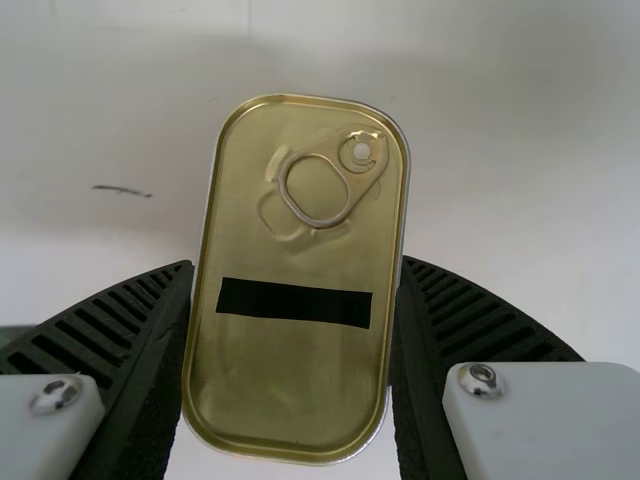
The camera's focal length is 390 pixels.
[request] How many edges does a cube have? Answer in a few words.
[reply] Twelve edges
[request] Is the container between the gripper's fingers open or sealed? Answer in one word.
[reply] Sealed
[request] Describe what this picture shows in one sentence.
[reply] A gripper with two black ribbed fingers holds a gold rectangular tin with a ring pull and a strip of black tape, above a pale surface.
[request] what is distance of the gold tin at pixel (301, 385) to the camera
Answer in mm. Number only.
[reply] 109
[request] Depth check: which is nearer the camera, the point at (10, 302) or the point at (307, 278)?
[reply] point at (307, 278)
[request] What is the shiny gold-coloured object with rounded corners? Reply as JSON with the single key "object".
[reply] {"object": "tin"}
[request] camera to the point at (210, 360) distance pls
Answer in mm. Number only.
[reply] 110
